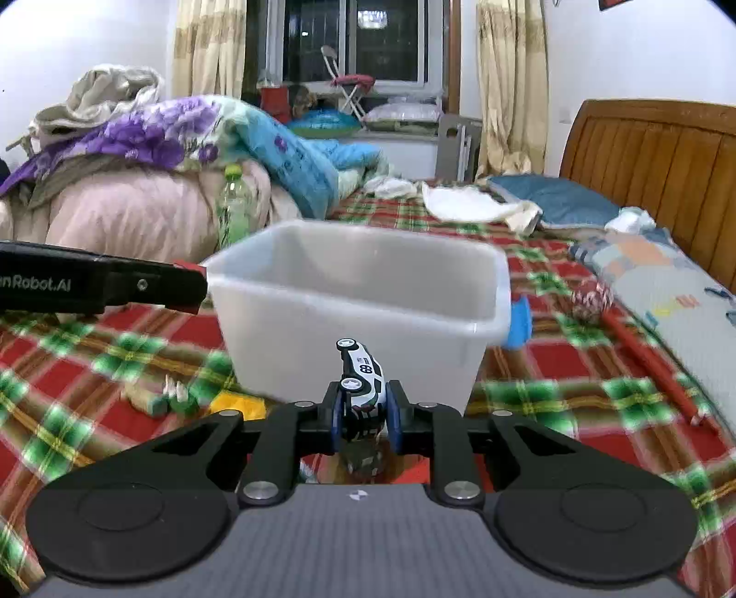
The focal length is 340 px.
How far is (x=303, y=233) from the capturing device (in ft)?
1.35

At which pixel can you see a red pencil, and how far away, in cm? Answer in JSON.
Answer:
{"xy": [653, 364], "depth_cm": 34.3}

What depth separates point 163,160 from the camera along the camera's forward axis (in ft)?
1.59

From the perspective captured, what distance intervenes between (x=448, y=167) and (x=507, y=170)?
0.51m

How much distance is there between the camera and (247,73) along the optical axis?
1975 millimetres

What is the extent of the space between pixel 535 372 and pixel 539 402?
54 millimetres

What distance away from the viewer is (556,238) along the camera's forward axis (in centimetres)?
83.6

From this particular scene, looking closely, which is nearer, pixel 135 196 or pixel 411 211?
pixel 135 196

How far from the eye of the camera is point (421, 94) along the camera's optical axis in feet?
7.25

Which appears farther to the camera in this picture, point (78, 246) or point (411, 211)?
point (411, 211)

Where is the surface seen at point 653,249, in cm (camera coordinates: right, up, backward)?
(66.8, 13.6, -56.7)

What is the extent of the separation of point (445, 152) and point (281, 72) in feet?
5.24

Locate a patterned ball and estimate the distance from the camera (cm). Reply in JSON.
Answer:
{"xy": [591, 299], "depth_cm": 44.4}

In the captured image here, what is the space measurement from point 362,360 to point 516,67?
7.329 ft

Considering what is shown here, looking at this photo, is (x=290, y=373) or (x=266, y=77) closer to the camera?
(x=290, y=373)

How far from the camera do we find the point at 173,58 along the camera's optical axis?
5.395 feet

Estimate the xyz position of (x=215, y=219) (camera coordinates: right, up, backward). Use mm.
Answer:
(-263, 160, -557)

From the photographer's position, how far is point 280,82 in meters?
2.31

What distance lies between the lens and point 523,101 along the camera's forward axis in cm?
163.7
